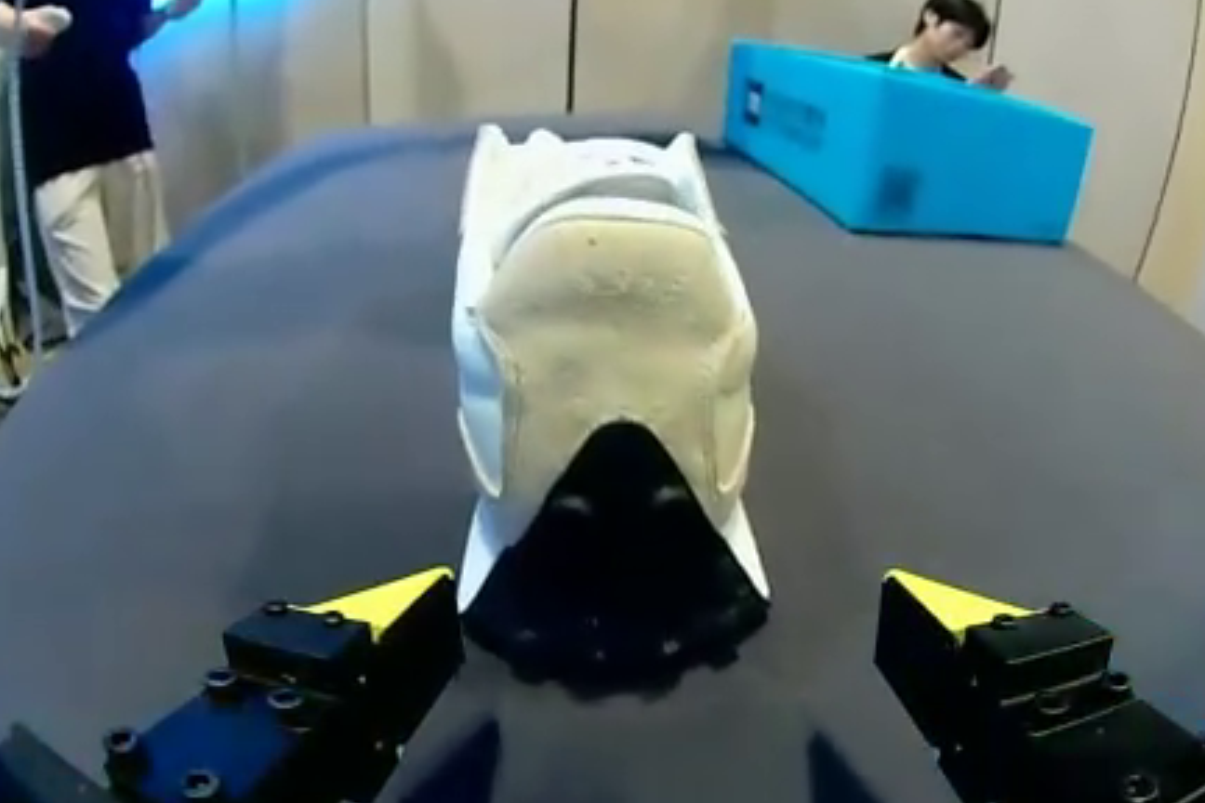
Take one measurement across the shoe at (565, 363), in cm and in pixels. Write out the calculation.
True size: about 6.6 cm
Edge pixels: (458, 368), (750, 357)
Size in the image = sqrt((750 - 458)^2 + (368 - 357)^2) = 292 px
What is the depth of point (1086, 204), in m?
1.772
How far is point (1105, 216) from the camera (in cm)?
175.6
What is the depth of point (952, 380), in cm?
29.4
